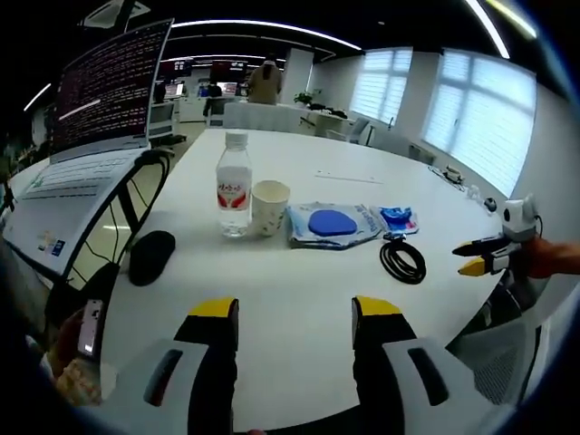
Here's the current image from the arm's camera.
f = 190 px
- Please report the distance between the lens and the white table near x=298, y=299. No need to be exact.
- Approximately 10 inches.
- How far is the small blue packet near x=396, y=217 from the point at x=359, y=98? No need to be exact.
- ~168 inches
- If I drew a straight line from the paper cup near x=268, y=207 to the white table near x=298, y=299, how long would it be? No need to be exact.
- Roughly 6 inches in a straight line.
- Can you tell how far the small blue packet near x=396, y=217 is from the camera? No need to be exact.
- Roughly 17 inches.
